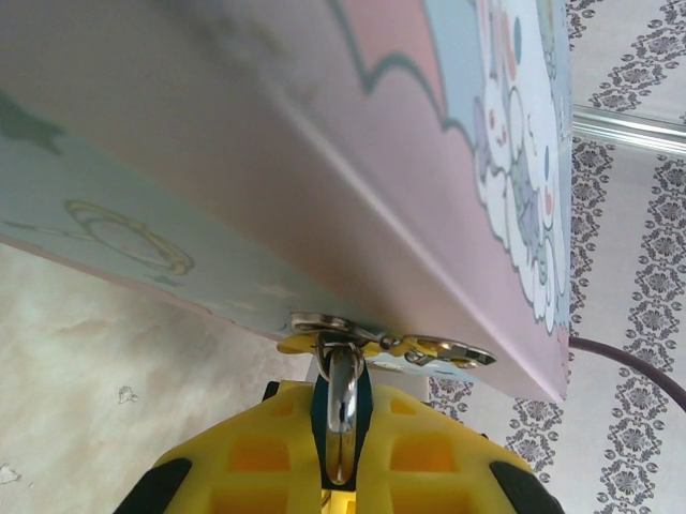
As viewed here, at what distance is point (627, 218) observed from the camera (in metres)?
0.671

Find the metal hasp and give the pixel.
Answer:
(429, 347)

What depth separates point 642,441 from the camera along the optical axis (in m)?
0.601

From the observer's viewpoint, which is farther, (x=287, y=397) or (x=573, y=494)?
(x=573, y=494)

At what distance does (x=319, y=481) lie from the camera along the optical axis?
0.058 m

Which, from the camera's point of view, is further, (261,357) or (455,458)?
(261,357)

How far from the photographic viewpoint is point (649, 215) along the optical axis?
0.668m

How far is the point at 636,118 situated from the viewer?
674 millimetres

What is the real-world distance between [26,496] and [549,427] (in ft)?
2.168

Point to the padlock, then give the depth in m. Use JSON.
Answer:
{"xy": [341, 412], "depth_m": 0.069}

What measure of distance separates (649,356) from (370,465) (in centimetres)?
73.7

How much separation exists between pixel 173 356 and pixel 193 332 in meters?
0.019

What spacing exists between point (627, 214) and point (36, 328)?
0.789 m

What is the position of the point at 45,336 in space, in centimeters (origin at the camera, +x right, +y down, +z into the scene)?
(-8.7, 2.3, 12.5)

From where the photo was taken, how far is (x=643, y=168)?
0.684 meters

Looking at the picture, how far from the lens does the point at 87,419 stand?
15.5 cm

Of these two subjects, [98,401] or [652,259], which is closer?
[98,401]

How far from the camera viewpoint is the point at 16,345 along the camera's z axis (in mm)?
116

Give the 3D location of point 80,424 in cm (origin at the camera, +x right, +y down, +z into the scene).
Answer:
(-9.2, 6.0, 15.1)
